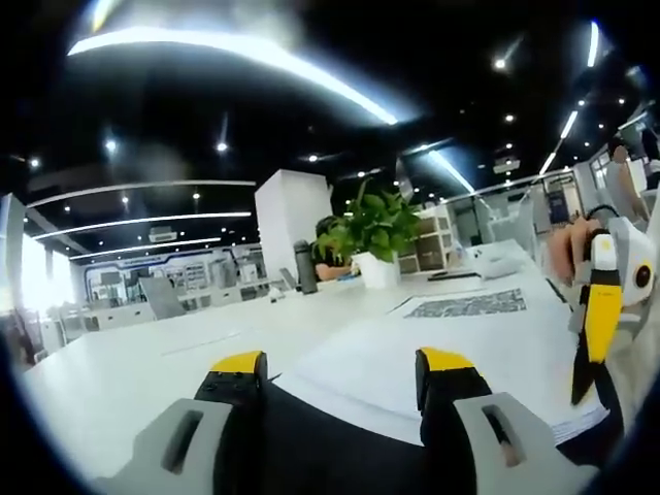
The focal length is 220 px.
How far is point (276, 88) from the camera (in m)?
2.134
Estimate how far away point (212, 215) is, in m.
4.777
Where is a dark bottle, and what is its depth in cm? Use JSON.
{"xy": [304, 263], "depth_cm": 95.8}
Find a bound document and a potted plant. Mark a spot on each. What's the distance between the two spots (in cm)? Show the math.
Bound document: at (408, 361), depth ~ 20.3 cm
Potted plant: at (373, 232), depth ~ 67.6 cm
Offset across the image ~ 18.2 cm
Depth offset = 67.6 - 20.3 = 47.3 cm
Straight-line distance = sqrt(offset across the image**2 + depth offset**2) = sqrt(18.2**2 + 47.3**2) = 50.7 cm
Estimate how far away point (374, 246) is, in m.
0.679
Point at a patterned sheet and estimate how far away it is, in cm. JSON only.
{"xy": [464, 305], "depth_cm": 31.3}
